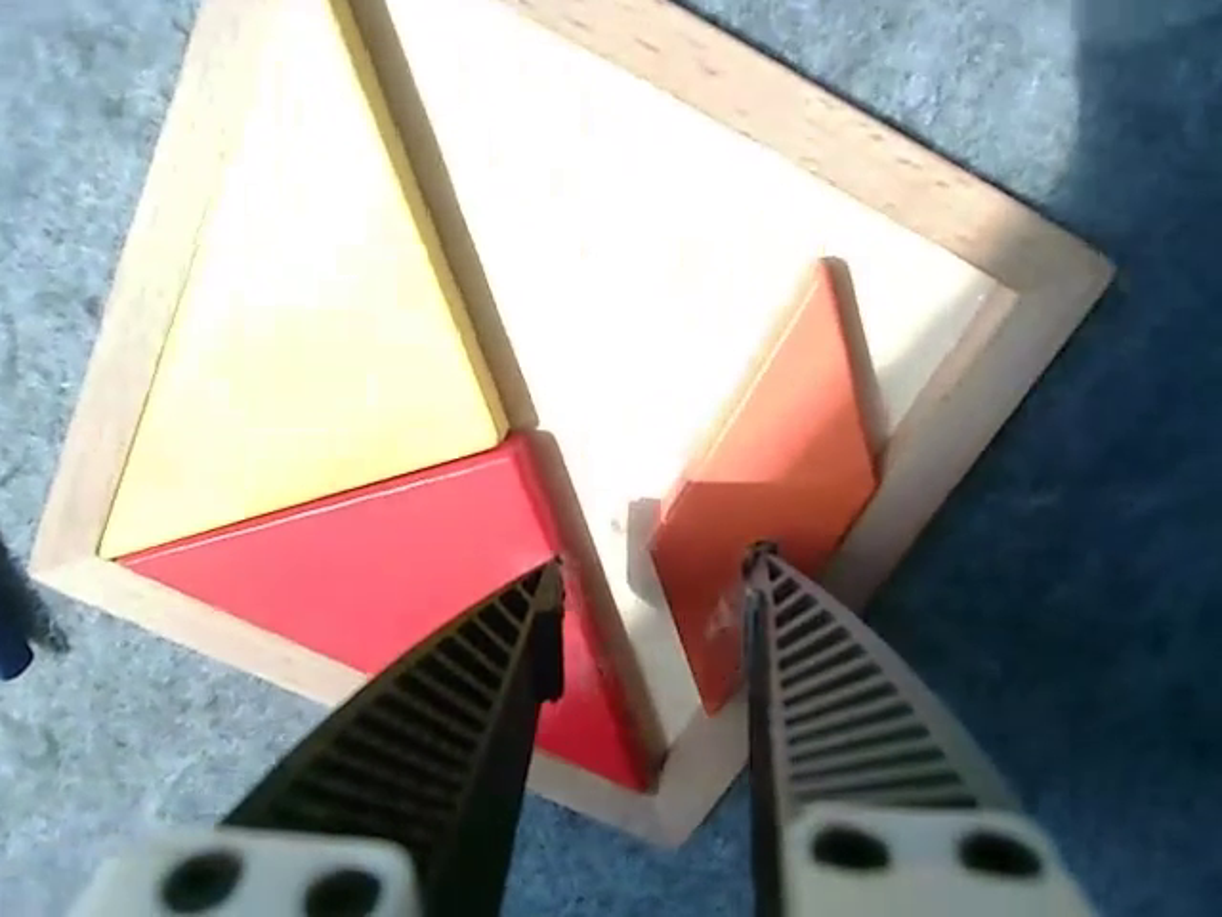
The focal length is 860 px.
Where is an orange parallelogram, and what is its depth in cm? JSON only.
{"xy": [774, 480], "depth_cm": 13.0}
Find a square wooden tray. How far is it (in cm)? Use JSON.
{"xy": [1041, 287], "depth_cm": 11.6}
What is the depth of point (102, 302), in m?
0.133
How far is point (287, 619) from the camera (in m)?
0.141
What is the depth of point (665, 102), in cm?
11.3
